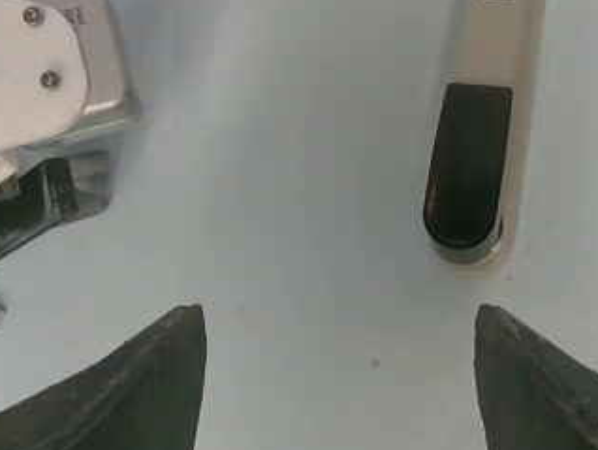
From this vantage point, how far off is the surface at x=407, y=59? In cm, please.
about 33.5 cm

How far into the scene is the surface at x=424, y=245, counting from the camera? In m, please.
about 0.326 m

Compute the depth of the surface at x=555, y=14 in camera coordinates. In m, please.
about 0.316 m

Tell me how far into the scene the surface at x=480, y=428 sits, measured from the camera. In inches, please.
about 12.3 in

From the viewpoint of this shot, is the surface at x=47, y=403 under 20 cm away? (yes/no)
yes

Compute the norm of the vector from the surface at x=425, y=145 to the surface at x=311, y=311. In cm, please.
about 9.2 cm

